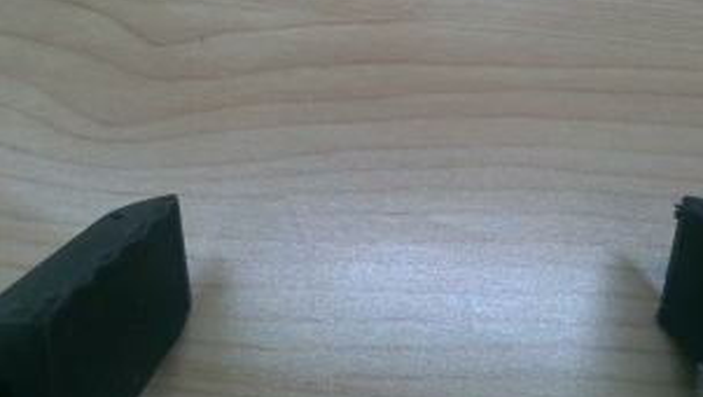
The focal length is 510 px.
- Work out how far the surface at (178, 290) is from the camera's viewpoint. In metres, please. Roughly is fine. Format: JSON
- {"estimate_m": 0.08}
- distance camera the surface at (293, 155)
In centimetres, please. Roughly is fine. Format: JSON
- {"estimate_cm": 12}
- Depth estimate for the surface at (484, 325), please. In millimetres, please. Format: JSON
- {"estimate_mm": 98}
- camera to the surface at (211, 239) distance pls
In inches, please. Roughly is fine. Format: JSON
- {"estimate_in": 4}
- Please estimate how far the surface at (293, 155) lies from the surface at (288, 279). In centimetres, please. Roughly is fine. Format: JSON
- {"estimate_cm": 3}
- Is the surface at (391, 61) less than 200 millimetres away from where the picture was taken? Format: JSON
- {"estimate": true}
